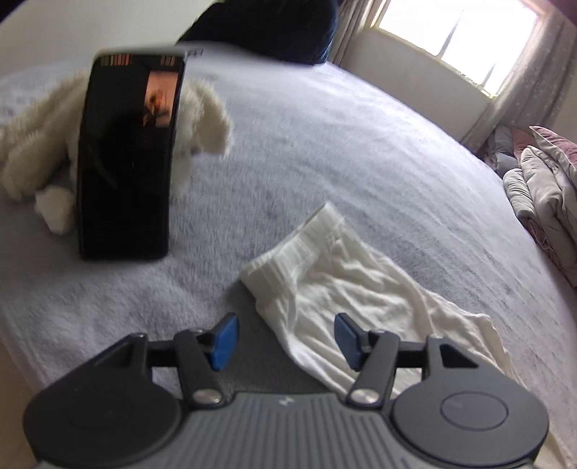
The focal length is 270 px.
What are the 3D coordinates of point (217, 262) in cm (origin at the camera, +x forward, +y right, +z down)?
(21.4, -5.6, 0.7)

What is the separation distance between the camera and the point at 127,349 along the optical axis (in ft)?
0.264

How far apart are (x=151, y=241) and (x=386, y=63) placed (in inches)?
104.25

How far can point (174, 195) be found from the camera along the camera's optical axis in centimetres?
21.9

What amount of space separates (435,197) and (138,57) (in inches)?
21.00

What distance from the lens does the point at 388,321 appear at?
22.4cm

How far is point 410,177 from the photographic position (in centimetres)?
48.8

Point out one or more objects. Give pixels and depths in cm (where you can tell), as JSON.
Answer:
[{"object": "grey bed cover", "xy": [325, 152], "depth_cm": 41.6}, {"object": "white plush toy", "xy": [32, 159]}]

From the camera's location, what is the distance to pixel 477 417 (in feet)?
0.143

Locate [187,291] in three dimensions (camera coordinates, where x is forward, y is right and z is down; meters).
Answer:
(0.189, -0.072, 0.028)

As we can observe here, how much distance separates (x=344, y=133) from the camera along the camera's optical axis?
1.688 feet

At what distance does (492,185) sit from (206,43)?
1405mm

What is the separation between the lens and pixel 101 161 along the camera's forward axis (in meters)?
0.146

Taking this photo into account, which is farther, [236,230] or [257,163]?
[257,163]

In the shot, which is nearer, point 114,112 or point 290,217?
point 114,112

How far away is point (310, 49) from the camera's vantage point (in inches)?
36.97

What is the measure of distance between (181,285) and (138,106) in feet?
0.442
